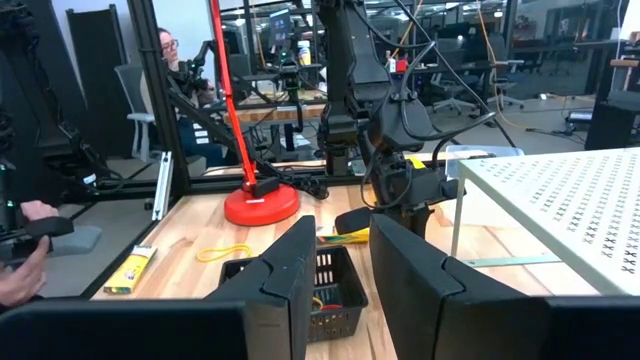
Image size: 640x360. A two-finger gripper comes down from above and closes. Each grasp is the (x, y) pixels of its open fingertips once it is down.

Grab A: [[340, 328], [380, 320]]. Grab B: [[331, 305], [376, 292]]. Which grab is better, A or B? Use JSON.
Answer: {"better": "B", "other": "finger_hits_object"}

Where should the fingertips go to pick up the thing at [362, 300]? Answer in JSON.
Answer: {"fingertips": [[327, 287], [379, 299]]}

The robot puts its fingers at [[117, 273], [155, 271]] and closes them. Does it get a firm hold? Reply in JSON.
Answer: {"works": true}

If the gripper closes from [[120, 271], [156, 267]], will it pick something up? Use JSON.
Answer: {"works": true}

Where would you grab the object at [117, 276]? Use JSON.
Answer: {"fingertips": [[91, 290], [151, 280]]}

